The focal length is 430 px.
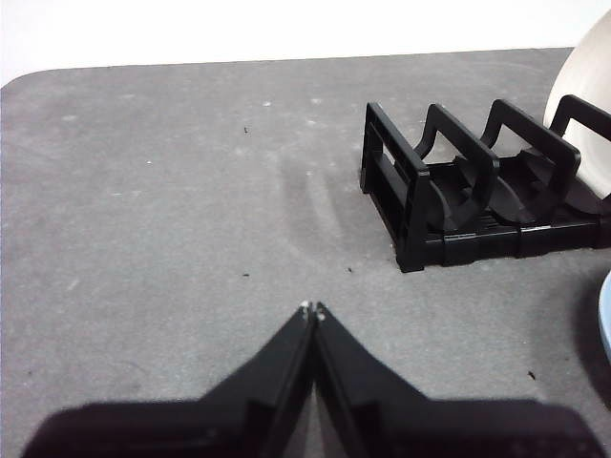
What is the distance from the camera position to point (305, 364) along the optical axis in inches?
4.22

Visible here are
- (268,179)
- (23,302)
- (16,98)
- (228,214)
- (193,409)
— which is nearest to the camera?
(193,409)

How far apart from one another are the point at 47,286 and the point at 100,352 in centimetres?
7.6

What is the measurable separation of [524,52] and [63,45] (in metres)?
0.749

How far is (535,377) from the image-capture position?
233 millimetres

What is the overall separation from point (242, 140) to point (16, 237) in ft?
0.748

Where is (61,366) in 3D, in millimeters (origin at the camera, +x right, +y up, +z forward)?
(-136, -75, 236)

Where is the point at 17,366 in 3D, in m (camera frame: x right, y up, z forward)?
(-0.160, -0.075, 0.236)

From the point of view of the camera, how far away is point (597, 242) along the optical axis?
0.317 metres

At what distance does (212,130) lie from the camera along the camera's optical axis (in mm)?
491

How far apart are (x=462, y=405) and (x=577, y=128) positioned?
0.404 meters

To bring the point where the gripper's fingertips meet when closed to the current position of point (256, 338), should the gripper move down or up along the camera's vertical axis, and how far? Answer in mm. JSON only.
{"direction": "down", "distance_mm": 37}

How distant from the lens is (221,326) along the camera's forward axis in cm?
25.9

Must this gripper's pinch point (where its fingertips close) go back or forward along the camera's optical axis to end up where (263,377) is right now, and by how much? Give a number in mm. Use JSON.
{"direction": "back", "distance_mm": 46}

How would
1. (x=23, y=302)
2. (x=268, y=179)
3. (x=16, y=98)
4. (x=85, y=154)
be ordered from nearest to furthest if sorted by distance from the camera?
(x=23, y=302) < (x=268, y=179) < (x=85, y=154) < (x=16, y=98)

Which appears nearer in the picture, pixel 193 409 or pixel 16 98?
pixel 193 409

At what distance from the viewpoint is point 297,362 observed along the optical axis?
3.76 inches

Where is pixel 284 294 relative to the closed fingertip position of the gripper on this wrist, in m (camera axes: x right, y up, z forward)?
(-0.018, -0.015, 0.149)

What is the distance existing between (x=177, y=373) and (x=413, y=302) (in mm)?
147

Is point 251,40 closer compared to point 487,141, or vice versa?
point 487,141

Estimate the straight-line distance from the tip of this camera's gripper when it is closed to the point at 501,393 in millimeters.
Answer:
146

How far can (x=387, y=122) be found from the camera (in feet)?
1.053

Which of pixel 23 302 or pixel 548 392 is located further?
pixel 23 302

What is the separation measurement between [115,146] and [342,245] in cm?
28.1

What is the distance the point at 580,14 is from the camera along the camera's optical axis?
29.71 inches

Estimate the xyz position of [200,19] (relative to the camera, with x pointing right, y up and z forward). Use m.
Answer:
(-0.174, 0.326, 0.674)

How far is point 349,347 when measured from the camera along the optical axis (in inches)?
3.91
